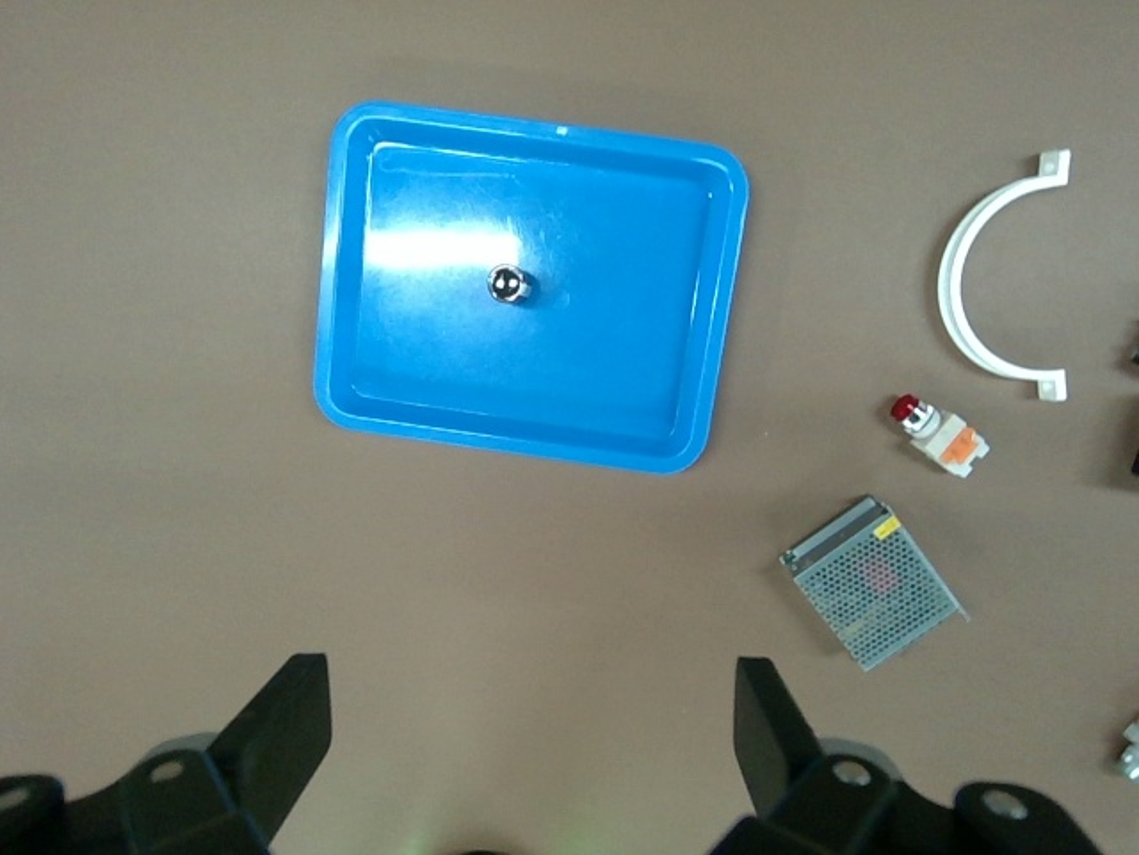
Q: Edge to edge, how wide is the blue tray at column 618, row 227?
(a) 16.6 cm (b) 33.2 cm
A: b
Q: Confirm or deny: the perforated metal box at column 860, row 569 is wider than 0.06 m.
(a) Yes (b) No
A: a
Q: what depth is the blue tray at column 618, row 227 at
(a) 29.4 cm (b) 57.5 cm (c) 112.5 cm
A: b
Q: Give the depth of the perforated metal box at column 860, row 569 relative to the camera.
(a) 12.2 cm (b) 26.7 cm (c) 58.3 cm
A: c
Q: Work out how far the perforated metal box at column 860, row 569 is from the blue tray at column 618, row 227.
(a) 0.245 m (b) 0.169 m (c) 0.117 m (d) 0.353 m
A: d
